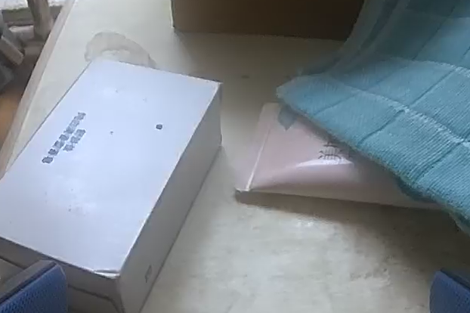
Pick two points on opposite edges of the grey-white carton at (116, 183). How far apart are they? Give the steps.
Physical size: about 6.4 cm
Edges: (29, 140), (186, 217)
Apparent size = sqrt((186 - 29)^2 + (217 - 140)^2) = 175 px
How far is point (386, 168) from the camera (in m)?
0.21
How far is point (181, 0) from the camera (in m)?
0.29
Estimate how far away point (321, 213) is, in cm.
22.2
